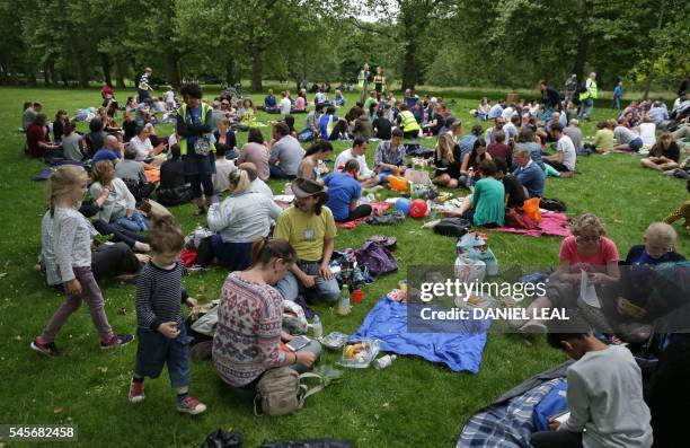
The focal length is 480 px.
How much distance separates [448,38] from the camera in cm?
3581

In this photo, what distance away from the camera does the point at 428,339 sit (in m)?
5.48

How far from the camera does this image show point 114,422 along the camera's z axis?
4.19 m

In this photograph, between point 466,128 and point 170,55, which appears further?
point 170,55

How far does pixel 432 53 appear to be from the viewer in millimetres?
38781

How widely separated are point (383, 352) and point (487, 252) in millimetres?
2426

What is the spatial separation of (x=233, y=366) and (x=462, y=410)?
2.13 meters

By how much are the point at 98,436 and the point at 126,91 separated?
41.5m

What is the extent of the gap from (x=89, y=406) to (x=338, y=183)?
549 cm

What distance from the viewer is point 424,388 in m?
4.71

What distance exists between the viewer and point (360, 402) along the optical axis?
449 centimetres

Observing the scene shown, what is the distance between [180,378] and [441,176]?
8687mm

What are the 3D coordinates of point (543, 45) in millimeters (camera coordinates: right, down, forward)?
(13683, -12249, 32688)

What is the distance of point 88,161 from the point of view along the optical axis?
498 inches

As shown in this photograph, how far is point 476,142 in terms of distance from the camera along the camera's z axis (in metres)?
11.6

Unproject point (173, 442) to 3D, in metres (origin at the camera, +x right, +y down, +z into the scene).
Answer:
(-1.44, 1.84, 3.99)

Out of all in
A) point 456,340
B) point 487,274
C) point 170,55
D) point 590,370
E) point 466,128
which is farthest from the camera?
point 170,55

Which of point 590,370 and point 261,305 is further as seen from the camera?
point 261,305

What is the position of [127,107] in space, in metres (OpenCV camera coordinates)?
(-10.57, -5.66, 23.16)

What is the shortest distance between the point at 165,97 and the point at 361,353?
2338 cm

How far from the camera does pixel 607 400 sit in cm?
302

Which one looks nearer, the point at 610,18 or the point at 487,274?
the point at 487,274

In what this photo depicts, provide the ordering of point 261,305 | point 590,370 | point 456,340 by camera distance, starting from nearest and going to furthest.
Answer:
point 590,370
point 261,305
point 456,340
